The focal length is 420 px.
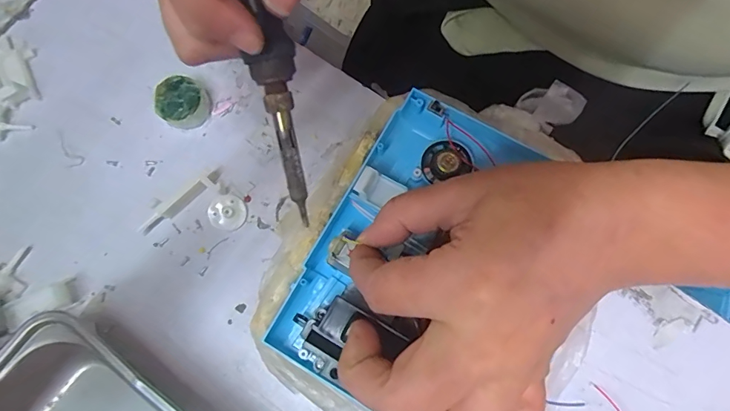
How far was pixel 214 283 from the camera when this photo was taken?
10.46 inches

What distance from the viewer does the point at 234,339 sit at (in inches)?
10.08

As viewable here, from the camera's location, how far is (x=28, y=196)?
27.9cm

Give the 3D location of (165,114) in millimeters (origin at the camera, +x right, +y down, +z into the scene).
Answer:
(-131, -60, 277)

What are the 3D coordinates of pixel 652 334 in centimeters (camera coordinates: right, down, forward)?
(17.2, 7.8, 25.3)

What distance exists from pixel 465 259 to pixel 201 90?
21.7 centimetres

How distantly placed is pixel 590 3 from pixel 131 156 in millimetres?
290

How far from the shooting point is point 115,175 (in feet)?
0.93

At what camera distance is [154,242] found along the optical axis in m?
0.27

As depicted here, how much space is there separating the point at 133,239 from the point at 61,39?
0.16 metres

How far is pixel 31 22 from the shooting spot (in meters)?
0.31

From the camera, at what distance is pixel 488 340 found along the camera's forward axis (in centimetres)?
14.9

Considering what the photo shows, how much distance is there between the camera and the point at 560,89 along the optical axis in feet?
0.79

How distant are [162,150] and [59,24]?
0.13 meters

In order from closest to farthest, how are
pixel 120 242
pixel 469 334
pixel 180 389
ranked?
pixel 469 334, pixel 180 389, pixel 120 242

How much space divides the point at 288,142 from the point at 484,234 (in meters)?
0.09

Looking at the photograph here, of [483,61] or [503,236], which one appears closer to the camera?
[503,236]

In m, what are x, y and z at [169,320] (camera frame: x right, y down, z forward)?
(-0.120, 0.070, 0.258)

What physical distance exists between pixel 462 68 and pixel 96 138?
28.5 centimetres

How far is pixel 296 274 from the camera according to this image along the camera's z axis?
0.743ft

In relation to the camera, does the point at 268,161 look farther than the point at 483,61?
No

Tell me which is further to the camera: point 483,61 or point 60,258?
point 483,61

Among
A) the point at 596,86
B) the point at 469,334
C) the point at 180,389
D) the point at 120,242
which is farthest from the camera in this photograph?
the point at 596,86
